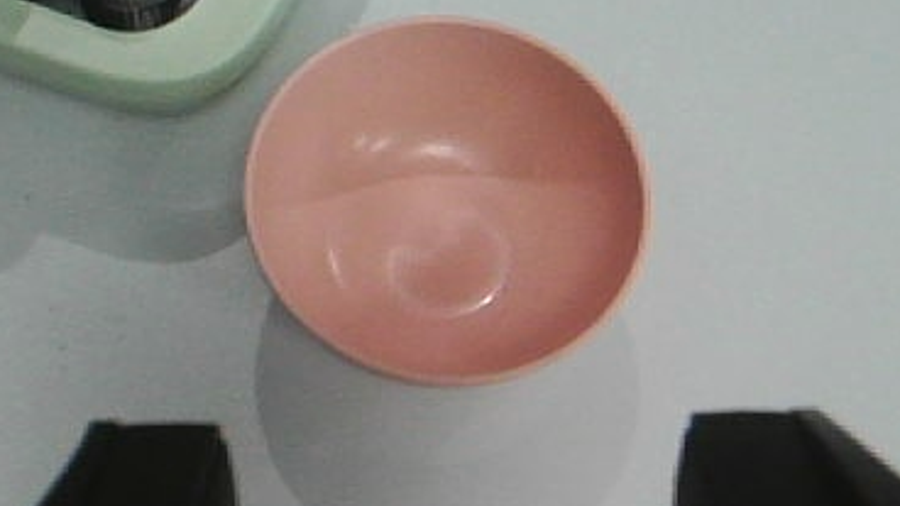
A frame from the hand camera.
Can I get the width of the pink bowl located at [448, 179]? A rough figure will do.
~14 centimeters.
